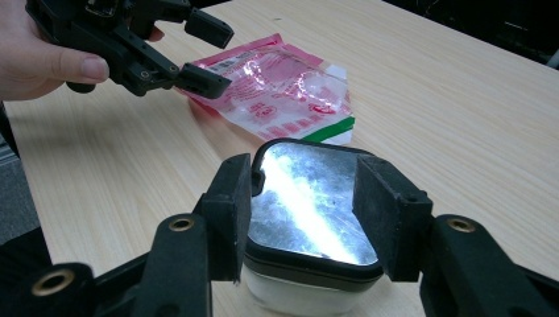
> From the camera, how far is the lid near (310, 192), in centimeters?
15.1 centimetres.
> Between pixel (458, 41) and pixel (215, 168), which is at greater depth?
Pixel (458, 41).
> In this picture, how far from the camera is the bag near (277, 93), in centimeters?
28.1 centimetres.
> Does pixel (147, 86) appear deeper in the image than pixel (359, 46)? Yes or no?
No.
